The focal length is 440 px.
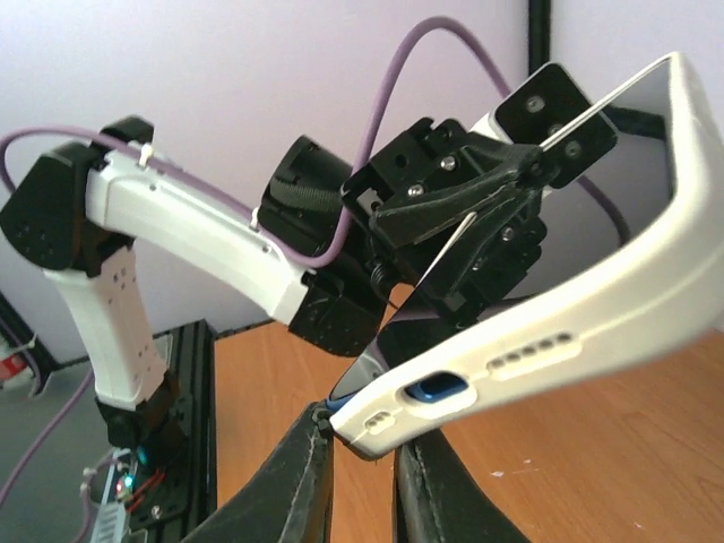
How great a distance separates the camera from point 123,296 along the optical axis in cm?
43.2

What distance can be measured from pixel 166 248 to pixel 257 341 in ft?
1.496

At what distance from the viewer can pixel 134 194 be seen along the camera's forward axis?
0.319 meters

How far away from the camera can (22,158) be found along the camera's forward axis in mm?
652

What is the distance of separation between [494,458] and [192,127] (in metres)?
0.638

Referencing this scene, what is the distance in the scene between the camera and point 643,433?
49.7 cm

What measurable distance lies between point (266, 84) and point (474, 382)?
28.32 inches

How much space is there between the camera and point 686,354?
574 mm

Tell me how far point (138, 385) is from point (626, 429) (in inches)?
21.90

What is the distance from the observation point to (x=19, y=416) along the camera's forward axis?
0.720m

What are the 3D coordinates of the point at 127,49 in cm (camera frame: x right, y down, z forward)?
(-33.2, -31.2, 62.1)

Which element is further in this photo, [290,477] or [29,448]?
[29,448]

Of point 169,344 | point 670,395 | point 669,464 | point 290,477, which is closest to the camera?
point 290,477

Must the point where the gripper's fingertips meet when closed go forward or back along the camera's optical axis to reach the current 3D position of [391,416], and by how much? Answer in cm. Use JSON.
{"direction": "back", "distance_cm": 2.1}

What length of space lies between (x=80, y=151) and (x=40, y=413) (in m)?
0.610

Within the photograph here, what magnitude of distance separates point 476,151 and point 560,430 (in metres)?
0.447

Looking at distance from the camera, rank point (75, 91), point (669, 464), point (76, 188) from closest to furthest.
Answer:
point (76, 188)
point (669, 464)
point (75, 91)

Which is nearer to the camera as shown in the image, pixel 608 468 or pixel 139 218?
pixel 139 218

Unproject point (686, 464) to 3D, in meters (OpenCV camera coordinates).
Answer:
(0.342, 0.205, 0.461)

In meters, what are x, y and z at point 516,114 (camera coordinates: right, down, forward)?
(0.080, -0.079, 0.226)

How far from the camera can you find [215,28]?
639mm

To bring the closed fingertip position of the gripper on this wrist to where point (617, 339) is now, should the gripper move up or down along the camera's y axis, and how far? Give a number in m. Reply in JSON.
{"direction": "up", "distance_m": 0.024}

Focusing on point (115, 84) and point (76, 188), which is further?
point (115, 84)

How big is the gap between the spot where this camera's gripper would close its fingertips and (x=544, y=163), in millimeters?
109

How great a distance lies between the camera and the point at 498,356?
0.061m

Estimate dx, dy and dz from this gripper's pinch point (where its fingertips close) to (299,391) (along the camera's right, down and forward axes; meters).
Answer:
(-0.094, 0.149, 0.558)

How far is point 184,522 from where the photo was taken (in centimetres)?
50.9
